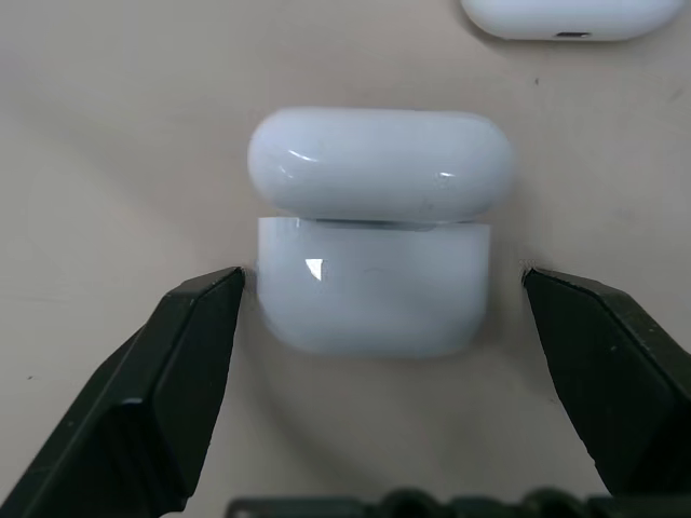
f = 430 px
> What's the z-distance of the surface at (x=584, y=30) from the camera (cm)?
Roughly 8.8 centimetres
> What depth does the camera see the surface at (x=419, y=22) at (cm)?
Roughly 9.8 centimetres
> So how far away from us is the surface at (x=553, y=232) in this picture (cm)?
Roughly 9.6 centimetres
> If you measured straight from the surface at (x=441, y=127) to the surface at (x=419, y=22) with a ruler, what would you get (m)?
Roughly 0.041 metres
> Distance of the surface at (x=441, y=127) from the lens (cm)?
Roughly 7.3 centimetres
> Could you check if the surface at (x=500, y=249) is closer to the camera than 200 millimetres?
Yes
